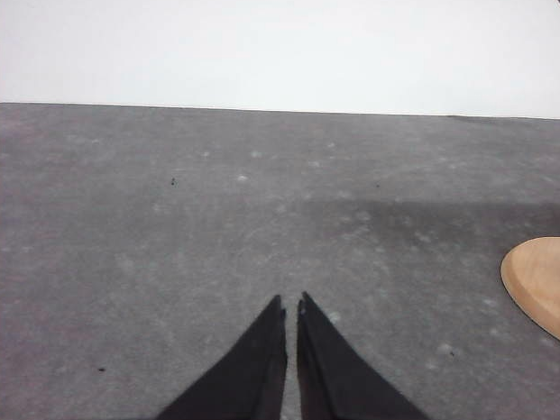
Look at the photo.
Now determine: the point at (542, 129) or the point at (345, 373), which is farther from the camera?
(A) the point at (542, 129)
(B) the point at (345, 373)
A
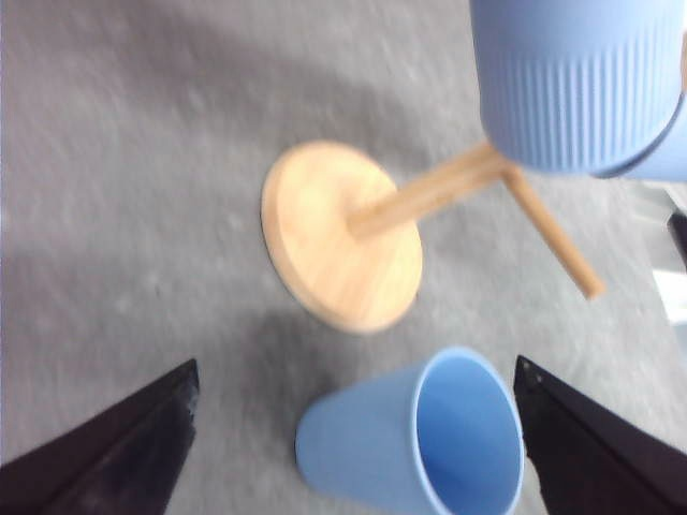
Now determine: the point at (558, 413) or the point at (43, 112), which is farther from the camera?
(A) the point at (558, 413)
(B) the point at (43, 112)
B
